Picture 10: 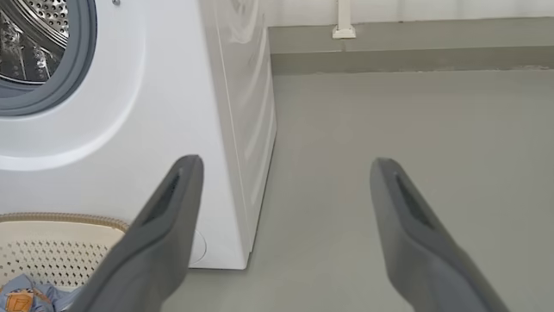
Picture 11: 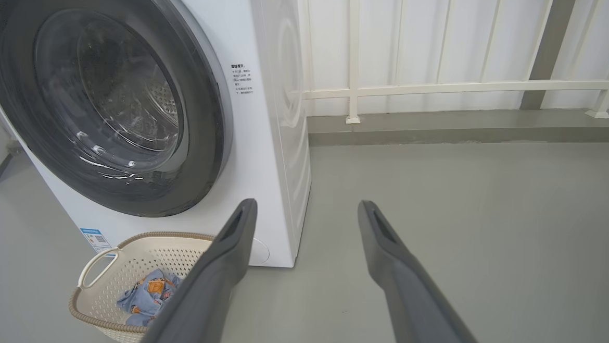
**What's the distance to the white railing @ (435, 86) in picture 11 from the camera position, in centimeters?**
108.8 centimeters

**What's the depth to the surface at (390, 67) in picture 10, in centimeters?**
116.5 centimeters

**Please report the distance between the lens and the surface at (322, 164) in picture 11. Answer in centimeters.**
107.3 centimeters

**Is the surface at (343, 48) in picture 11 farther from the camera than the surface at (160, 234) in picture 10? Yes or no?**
Yes

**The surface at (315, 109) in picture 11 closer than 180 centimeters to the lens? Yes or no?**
Yes

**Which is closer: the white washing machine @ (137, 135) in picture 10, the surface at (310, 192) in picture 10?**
The white washing machine @ (137, 135) in picture 10

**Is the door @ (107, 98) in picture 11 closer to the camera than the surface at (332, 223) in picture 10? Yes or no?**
Yes

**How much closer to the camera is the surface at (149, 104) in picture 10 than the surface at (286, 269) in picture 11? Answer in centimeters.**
14.7 centimeters

